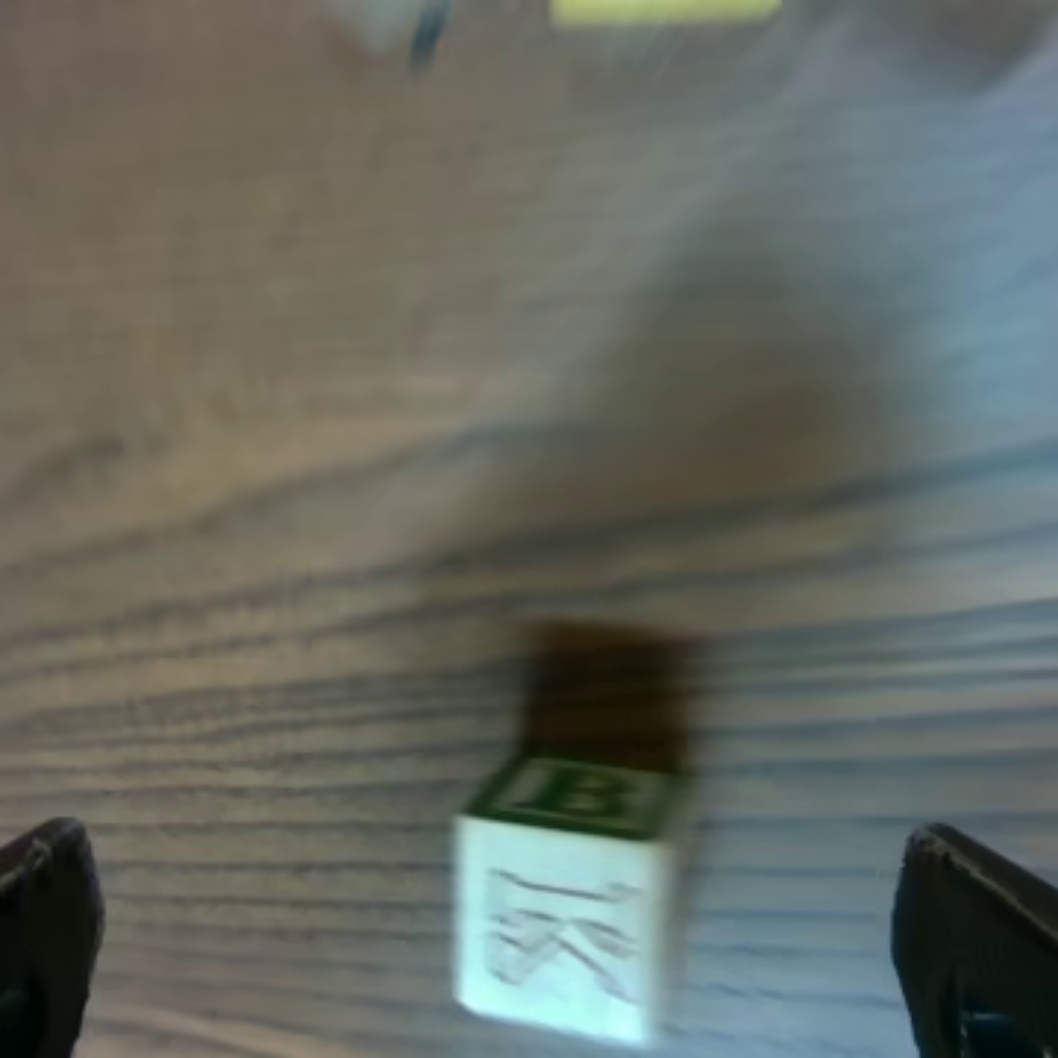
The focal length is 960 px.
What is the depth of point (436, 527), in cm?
16.7
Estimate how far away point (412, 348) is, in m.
0.166
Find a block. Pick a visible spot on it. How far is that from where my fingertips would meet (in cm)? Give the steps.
Where the fingertips would meet: at (489, 875), depth: about 9.5 cm
Block: at (574, 824), depth: about 13.5 cm
Forward = object depth - fingertip depth = 13.5 - 9.5 = 4.0 cm
Right of the fingertips: about 1.2 cm
Down from the fingertips: about 0.8 cm
Distance = sqrt(forward^2 + right^2 + down^2) = sqrt(4.0^2 + 1.2^2 + 0.8^2) = 4.3 cm
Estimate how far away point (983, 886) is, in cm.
7.9
